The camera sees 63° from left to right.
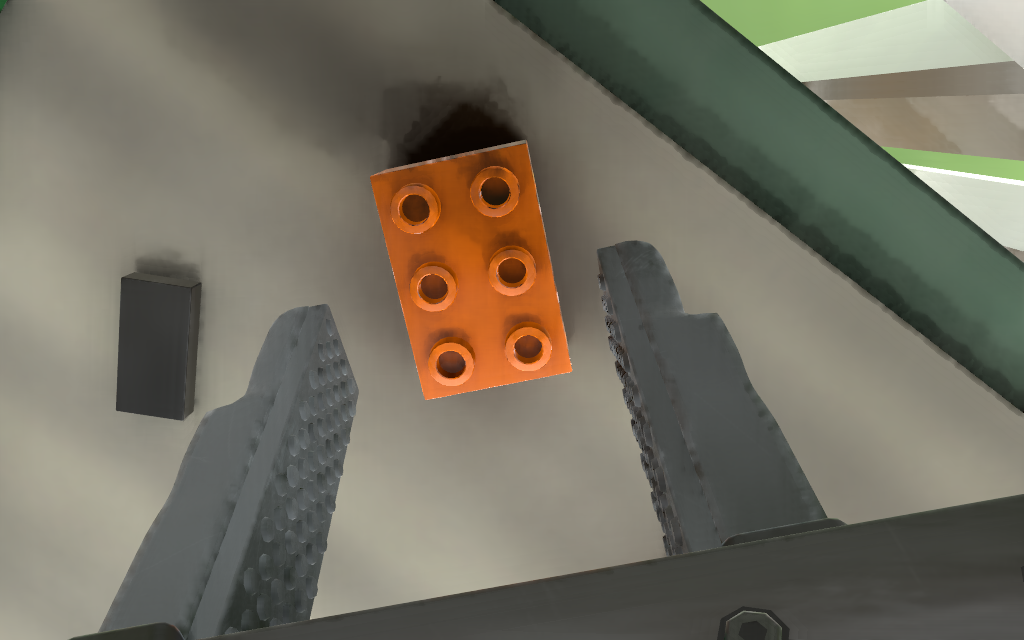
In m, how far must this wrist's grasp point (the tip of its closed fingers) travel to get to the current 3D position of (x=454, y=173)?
0.032

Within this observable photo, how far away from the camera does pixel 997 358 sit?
20.3 centimetres

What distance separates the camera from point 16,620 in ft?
0.697

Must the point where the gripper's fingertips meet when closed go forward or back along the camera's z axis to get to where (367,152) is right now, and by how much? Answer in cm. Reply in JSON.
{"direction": "forward", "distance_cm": 3.0}

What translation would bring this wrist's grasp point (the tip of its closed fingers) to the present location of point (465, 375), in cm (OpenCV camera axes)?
(-0.2, 1.1, 1.7)

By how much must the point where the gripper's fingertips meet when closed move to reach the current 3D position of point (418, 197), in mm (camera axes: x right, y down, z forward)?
(-11, -25, 12)

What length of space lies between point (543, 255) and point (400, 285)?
0.097 ft

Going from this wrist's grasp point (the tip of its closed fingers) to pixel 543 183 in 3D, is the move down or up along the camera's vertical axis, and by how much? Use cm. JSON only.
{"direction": "up", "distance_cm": 3.0}

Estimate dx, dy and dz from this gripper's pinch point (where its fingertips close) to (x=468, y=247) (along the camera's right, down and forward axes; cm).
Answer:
(-0.2, -1.5, 1.5)

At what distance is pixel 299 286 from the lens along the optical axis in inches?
7.48

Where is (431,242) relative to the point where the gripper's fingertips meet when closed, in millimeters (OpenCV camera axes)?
(-9, -16, 15)

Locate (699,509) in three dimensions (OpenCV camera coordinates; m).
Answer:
(0.019, 0.020, 0.087)

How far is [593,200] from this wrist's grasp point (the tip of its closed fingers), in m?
0.048

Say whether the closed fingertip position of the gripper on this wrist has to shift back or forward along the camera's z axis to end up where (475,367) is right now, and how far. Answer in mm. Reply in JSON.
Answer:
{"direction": "forward", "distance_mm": 21}

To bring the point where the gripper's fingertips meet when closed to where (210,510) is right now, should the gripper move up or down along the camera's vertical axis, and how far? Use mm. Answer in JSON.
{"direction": "down", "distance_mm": 23}

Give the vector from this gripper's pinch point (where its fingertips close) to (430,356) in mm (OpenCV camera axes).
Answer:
(-9, 7, 16)

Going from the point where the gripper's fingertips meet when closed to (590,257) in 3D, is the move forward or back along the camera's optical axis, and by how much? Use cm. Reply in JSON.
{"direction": "forward", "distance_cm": 3.5}

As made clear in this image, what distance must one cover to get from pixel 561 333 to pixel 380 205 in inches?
1.76

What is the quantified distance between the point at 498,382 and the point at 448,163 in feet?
0.151

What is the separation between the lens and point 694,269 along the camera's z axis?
18.7 centimetres
